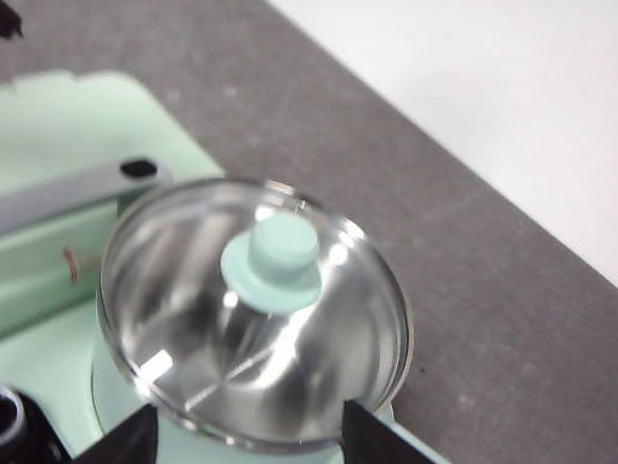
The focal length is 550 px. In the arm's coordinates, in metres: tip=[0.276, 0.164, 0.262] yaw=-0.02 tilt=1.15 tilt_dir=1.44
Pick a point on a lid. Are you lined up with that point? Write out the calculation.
Lid: pixel (243, 330)
Where the gripper would land, going straight down: below the picture
Error right in the picture: about 0.033 m
Error up in the picture: about 0.158 m
Picture right, in the arm's axes = (cos(yaw), sin(yaw)) = (cos(-0.02), sin(-0.02)) = (1.000, -0.020)
Picture up, in the arm's axes = (-sin(yaw), cos(yaw)) = (0.020, 1.000)
Move = error right * picture right + error up * picture up = 0.033 * (1.000, -0.020) + 0.158 * (0.020, 1.000) = (0.036, 0.157) m
New position = tip + move = (0.276, 0.164) + (0.036, 0.157) = (0.312, 0.321) m
Distance to move = sqrt(0.036^2 + 0.157^2) = 0.161 m
Lined up (within 0.02 m)? 0.161 >= 0.02, so no
